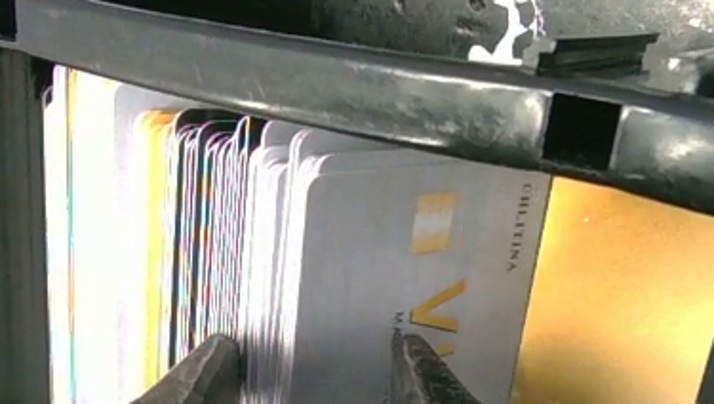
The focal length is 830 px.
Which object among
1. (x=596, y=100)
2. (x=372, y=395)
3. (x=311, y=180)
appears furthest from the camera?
(x=372, y=395)

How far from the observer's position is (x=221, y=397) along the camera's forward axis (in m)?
0.121

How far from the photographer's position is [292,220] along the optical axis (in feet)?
0.429

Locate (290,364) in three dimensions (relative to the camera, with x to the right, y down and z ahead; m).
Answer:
(-0.011, 0.027, 0.137)

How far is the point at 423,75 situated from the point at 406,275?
58 mm

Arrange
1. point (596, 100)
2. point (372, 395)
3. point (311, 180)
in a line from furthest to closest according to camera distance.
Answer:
point (372, 395)
point (311, 180)
point (596, 100)

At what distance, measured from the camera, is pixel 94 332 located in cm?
16.4

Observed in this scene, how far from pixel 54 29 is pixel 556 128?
7.7 cm

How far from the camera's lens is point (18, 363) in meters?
0.167

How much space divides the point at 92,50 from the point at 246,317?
51 mm

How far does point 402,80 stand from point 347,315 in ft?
0.185

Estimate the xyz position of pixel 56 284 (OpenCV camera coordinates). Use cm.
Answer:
(-6.1, 1.7, 16.6)

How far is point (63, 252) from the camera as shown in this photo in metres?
0.163

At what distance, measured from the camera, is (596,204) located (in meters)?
0.155

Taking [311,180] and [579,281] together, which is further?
[579,281]

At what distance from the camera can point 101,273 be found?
0.525 ft

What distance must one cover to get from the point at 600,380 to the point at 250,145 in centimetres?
8.3

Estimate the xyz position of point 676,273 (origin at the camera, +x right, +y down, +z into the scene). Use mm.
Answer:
(58, 13, 150)

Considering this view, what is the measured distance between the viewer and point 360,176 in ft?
0.420

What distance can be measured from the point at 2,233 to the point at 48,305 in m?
0.018

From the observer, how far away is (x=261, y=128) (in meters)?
0.134

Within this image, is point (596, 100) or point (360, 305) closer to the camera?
point (596, 100)

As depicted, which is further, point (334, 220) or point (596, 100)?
point (334, 220)
